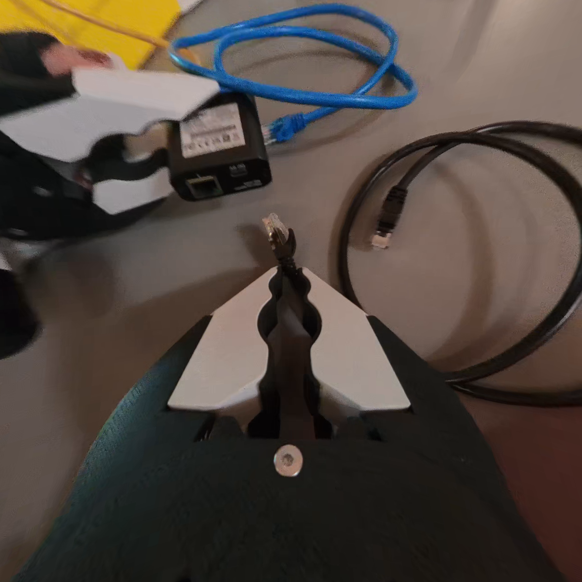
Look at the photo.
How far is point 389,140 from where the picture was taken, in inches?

7.0 inches.

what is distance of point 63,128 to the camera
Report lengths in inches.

The depth is 4.6 inches.

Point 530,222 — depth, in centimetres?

It's 13.9 centimetres away.

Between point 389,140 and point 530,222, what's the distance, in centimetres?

10.3 centimetres

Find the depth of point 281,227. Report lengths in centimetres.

Looks like 15.3 centimetres.

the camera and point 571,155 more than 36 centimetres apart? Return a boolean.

false

